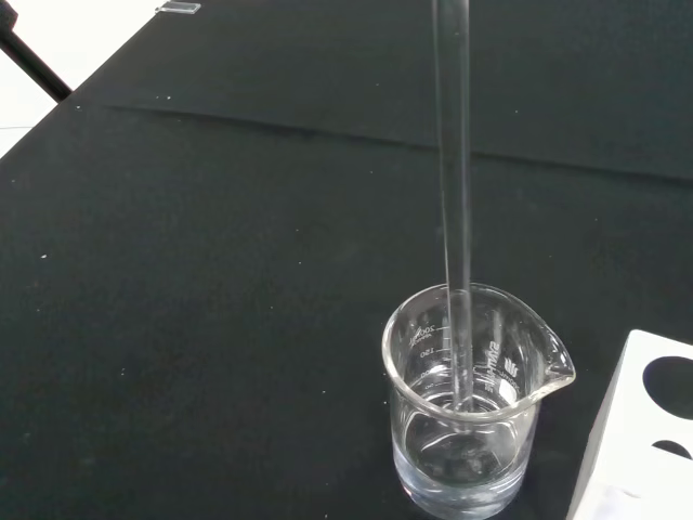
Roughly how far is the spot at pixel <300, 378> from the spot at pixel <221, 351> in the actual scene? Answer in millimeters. 53 mm
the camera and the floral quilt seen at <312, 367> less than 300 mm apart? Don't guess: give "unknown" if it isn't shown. unknown
